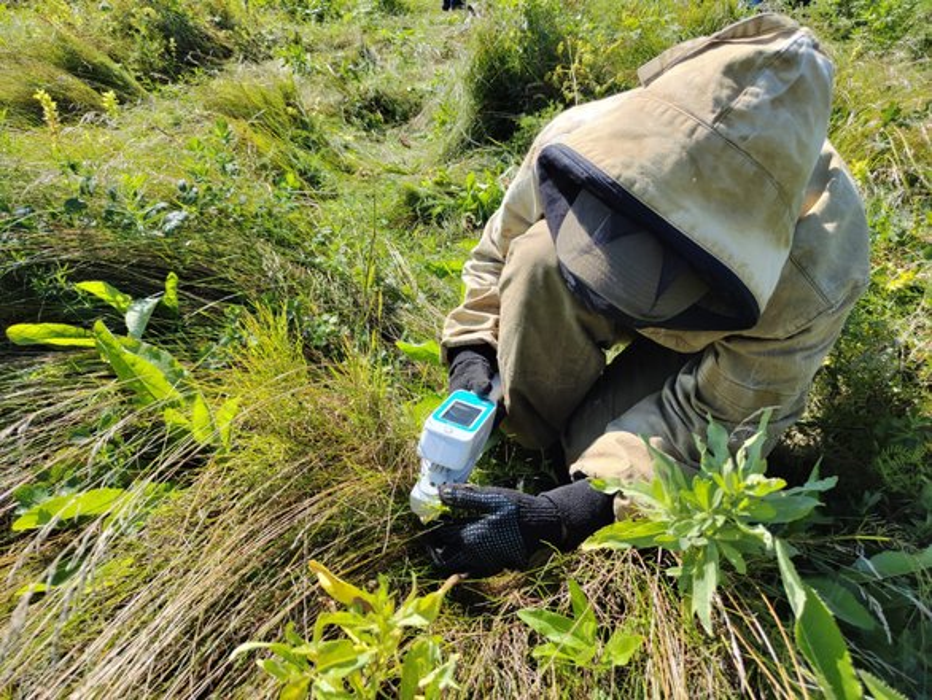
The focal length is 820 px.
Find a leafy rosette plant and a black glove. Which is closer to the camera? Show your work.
Leafy rosette plant: pixel (710, 511), depth ≈ 80.7 cm
Black glove: pixel (512, 525), depth ≈ 104.5 cm
Compare the depths: 80.7 < 104.5
Closer to the camera: leafy rosette plant
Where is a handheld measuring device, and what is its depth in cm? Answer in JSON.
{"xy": [452, 444], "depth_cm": 105.9}
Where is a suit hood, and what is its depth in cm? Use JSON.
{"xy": [694, 177], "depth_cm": 85.6}
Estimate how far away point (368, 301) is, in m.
1.443
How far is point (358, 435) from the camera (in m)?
1.120
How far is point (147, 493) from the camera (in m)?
1.021
